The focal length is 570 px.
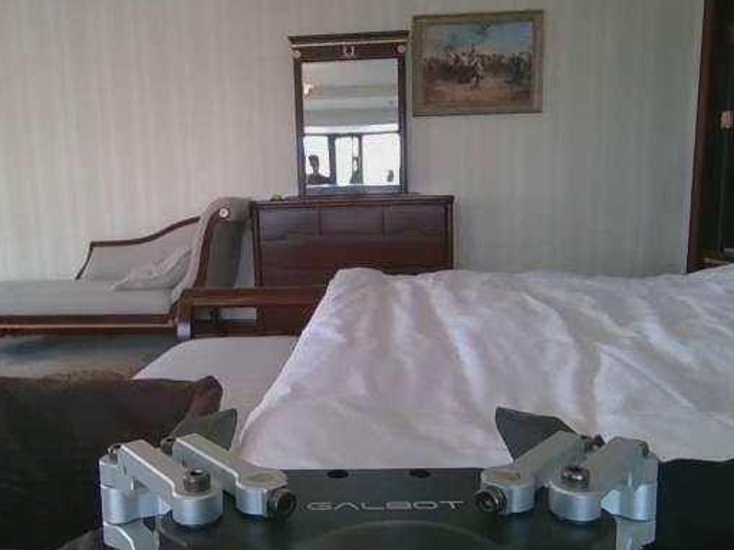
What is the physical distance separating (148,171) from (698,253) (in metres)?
3.546

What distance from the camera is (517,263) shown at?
3.770 meters

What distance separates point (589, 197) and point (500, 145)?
66.2 cm

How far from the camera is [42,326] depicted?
10.124 feet

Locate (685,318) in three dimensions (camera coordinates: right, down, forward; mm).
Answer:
(600, 82, 1095)

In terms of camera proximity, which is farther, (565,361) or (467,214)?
(467,214)

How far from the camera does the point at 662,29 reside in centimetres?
358.5

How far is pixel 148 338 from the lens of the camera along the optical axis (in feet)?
11.773

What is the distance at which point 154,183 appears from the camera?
3.710 m

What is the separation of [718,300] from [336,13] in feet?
9.804

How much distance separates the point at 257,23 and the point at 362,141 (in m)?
0.995

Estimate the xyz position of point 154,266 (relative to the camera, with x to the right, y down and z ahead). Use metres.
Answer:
(-1.208, -0.048, 3.164)

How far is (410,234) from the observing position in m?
3.266

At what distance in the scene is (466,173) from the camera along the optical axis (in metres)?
3.712

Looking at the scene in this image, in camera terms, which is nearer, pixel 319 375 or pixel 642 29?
pixel 319 375

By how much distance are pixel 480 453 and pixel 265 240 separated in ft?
9.347

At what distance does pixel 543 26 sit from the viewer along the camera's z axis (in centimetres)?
358.9

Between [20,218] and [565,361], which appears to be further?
[20,218]

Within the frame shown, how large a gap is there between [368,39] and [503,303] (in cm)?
279.2

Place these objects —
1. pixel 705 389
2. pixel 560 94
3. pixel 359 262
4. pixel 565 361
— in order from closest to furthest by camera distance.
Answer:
pixel 705 389 < pixel 565 361 < pixel 359 262 < pixel 560 94

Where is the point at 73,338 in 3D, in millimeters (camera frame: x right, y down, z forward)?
(-1933, 417, 3625)

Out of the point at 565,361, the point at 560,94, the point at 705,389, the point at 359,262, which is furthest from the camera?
the point at 560,94

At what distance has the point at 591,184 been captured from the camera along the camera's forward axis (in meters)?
3.711
